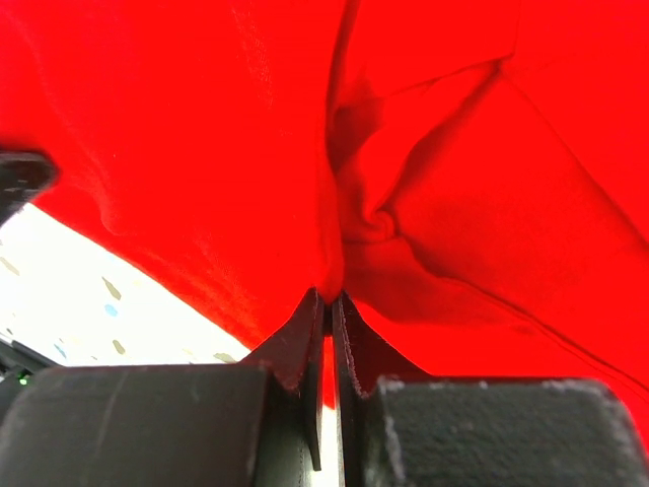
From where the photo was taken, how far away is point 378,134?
0.113 metres

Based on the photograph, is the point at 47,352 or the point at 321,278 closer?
the point at 321,278

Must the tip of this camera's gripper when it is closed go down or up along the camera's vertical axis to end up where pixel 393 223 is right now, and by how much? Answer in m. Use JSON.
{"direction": "up", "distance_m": 0.026}

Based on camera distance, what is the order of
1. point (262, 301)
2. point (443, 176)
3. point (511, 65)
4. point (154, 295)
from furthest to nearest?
point (154, 295)
point (262, 301)
point (443, 176)
point (511, 65)

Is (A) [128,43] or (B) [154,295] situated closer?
(A) [128,43]

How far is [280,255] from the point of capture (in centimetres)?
15.1

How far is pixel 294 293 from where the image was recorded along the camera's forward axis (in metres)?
0.160

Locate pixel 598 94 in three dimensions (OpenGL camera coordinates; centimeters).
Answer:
(6.0, 3.5, -8.9)

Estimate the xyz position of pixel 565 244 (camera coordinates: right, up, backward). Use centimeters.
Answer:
(6.5, 0.2, -11.1)

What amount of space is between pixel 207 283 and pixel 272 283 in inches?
1.66

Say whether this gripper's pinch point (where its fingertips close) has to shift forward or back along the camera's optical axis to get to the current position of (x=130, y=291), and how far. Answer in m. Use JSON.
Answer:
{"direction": "forward", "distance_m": 0.083}

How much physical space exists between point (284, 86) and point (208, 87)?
0.030 m

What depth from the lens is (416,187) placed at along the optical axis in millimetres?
118

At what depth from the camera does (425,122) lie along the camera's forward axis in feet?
0.344

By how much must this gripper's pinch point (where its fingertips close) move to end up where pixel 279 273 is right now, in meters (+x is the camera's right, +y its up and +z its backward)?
(-0.019, 0.009, -0.007)

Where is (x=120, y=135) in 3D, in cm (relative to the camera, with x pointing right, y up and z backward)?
(-7.8, 4.2, -14.5)

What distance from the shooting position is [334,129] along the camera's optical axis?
0.118 metres

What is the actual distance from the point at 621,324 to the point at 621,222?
0.112 ft

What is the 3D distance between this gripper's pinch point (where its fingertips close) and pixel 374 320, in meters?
0.020

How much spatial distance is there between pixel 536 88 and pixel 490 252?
0.048 metres

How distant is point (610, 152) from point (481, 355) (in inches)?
3.13

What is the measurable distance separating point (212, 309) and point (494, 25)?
0.541ft

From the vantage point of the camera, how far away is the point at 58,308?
294mm

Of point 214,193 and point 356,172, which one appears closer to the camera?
point 356,172

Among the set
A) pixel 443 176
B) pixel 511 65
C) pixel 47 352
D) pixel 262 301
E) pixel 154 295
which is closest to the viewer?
pixel 511 65

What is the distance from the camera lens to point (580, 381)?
0.033 meters

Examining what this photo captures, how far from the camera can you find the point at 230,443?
0.099ft
